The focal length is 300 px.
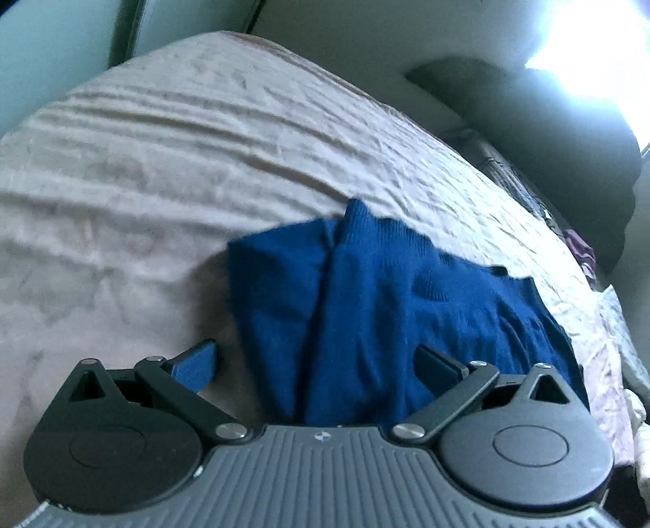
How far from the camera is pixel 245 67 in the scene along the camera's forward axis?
13.92 inches

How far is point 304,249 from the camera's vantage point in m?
0.197

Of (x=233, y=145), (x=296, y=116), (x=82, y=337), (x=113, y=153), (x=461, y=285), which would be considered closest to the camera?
(x=82, y=337)

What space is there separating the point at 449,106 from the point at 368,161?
123.7 cm

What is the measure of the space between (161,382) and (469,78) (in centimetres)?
156.7

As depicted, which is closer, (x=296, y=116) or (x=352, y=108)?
(x=296, y=116)

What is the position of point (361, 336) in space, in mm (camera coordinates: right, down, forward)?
(24, 36, 170)

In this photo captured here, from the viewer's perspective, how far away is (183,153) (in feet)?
0.674

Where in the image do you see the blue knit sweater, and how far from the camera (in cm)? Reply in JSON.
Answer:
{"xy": [406, 325], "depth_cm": 19.0}

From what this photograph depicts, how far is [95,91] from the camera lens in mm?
192

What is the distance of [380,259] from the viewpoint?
222 mm

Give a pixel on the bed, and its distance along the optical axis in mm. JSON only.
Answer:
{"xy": [163, 171], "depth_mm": 186}

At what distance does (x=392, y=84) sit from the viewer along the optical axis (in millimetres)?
1199

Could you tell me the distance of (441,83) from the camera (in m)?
1.134

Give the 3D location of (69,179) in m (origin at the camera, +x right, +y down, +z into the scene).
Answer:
(-0.168, -0.063, 0.142)

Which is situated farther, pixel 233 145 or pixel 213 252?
pixel 233 145

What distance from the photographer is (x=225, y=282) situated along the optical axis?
6.67 inches

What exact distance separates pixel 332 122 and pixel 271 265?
27.5cm

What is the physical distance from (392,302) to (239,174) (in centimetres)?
15.0
